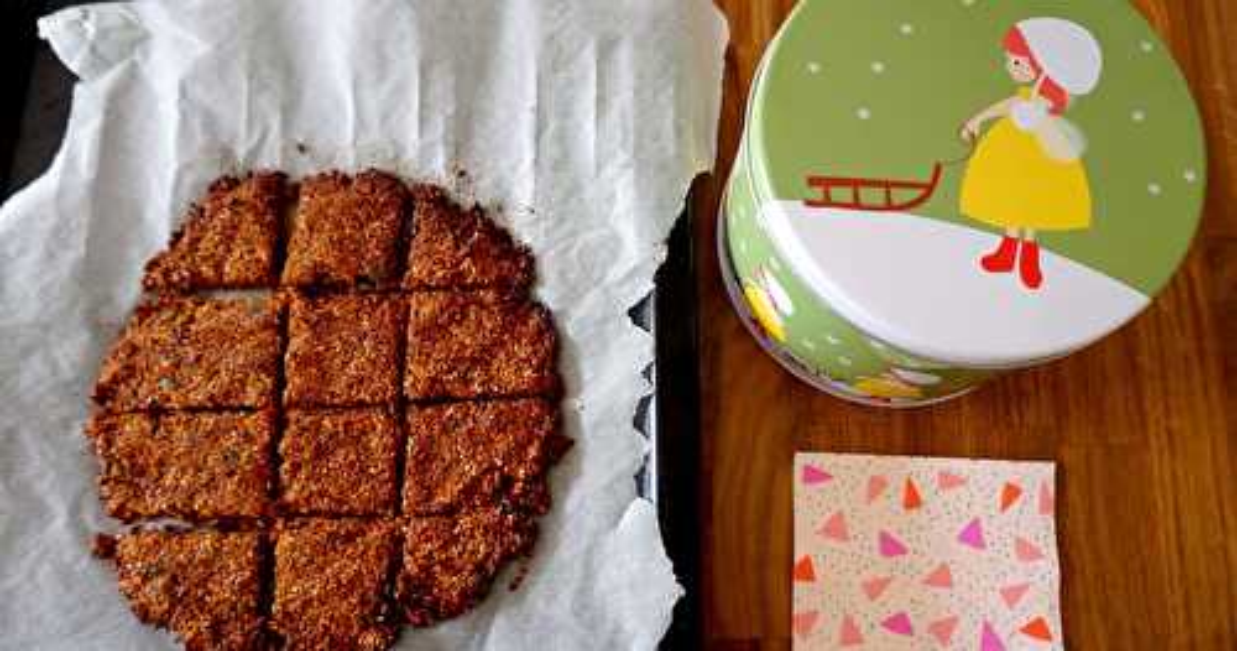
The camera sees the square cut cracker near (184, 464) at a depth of 69.0 centimeters.
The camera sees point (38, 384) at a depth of 68.3 centimeters.
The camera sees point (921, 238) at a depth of 60.1 centimeters.
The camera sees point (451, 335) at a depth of 70.5 centimeters.
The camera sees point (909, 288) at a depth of 59.6 centimeters.
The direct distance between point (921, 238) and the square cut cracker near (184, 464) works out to 31.3 centimeters.
